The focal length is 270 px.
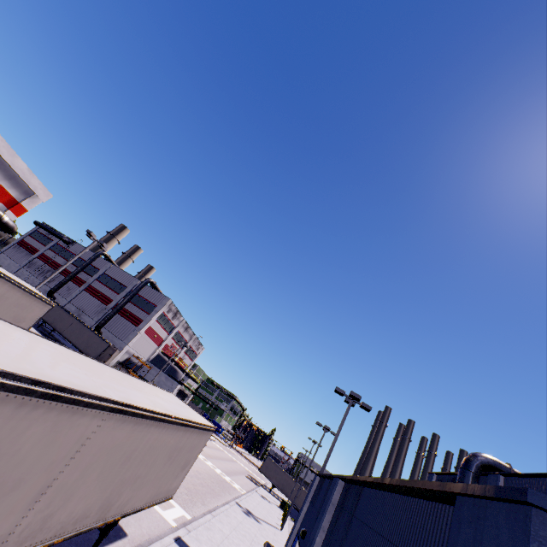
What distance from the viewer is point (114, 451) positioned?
19.8ft

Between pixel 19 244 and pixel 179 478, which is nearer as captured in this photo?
pixel 179 478

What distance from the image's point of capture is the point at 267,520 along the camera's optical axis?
25875 mm

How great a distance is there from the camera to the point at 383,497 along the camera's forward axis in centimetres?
457

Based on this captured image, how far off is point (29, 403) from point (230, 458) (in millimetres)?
64021

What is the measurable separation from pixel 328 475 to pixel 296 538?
241 inches

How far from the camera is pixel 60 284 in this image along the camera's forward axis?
50531 mm

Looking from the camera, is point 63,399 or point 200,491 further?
point 200,491

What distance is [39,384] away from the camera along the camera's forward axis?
386 centimetres

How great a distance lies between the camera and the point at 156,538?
34.8ft

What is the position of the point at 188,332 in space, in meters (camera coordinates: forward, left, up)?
(59.75, 18.58, -12.79)

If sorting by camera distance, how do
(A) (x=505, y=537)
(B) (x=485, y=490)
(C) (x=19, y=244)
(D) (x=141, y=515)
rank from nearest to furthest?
(A) (x=505, y=537)
(B) (x=485, y=490)
(D) (x=141, y=515)
(C) (x=19, y=244)

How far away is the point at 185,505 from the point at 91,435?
15.0 metres

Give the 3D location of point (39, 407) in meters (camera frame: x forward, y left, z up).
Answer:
(3.97, 3.39, -1.94)

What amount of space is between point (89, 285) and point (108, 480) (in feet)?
183

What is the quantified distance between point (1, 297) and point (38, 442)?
13.6 meters

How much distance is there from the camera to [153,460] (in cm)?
788

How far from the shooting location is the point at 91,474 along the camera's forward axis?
18.6 feet

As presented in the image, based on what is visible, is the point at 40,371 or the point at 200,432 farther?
the point at 200,432

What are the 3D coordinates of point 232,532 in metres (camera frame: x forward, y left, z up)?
(16.19, 2.40, -15.35)

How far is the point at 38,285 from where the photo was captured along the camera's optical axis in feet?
71.6

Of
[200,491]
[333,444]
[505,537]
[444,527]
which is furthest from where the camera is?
[200,491]

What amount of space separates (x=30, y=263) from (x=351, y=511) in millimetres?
72526
